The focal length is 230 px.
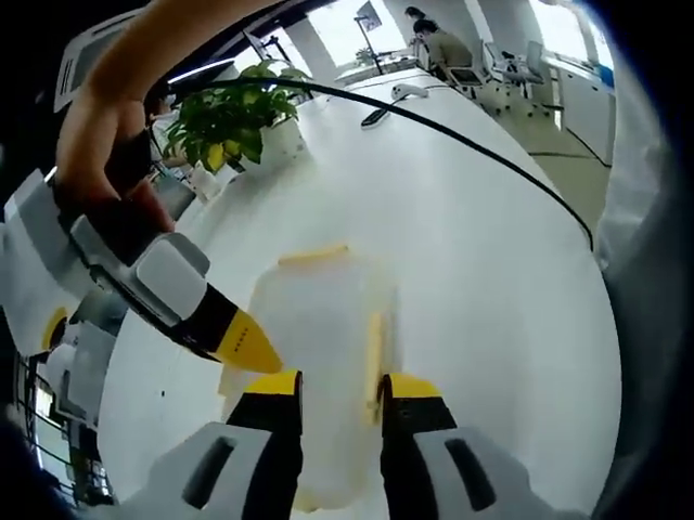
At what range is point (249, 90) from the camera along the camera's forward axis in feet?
1.214

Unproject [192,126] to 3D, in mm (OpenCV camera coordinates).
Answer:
(-338, -317, 357)

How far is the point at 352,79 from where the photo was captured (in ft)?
8.517

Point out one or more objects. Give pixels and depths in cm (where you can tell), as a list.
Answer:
- clear plastic food container [325,356]
- white worktop [488,249]: 20.3 cm

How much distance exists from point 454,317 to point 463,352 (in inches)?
1.29

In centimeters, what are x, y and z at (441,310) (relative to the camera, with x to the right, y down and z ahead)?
(8.8, 3.8, 19.1)

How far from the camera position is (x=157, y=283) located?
0.071 metres

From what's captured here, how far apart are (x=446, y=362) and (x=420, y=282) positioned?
0.275 feet

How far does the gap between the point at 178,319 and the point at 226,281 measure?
11.98 inches

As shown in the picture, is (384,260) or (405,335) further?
(384,260)

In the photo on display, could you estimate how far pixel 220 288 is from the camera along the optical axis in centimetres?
35.3

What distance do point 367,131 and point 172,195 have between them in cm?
222.4

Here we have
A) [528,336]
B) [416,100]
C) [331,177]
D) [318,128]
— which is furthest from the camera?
[318,128]

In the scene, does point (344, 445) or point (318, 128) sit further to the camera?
point (318, 128)

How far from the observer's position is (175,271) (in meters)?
0.077

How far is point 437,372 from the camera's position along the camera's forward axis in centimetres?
16.1

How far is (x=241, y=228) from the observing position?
455 millimetres

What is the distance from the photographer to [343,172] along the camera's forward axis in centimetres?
41.5
